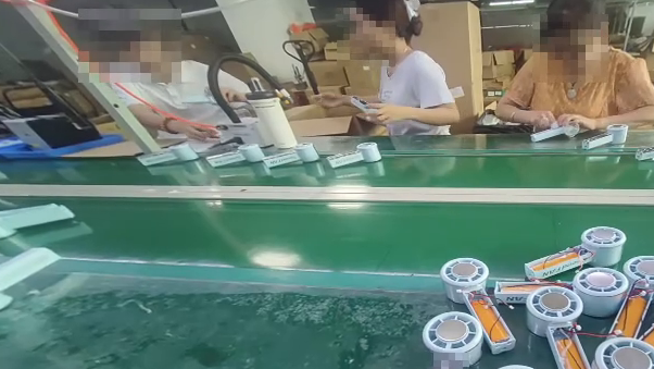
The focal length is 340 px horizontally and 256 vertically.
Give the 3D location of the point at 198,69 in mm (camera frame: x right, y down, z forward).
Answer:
(-533, -674, 2260)

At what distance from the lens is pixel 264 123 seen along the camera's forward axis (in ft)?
4.85

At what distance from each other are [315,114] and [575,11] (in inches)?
62.41

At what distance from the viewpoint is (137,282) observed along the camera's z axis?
2.230 ft

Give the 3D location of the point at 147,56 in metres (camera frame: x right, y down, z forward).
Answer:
(-0.693, -0.688, 2.192)

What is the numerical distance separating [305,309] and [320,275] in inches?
3.35

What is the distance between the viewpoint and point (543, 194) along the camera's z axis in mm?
826

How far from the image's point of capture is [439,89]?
1.42m

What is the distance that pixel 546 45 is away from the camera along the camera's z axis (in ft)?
3.46

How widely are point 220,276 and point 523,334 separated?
48.3 centimetres

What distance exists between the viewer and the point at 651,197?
604 mm

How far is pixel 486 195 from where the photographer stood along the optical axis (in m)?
1.06

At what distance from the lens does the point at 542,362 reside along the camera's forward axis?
10.48 inches

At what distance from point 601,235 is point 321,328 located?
410 millimetres

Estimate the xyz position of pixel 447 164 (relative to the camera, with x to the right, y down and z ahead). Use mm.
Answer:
(540, -151, 1658)

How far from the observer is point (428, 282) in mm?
447
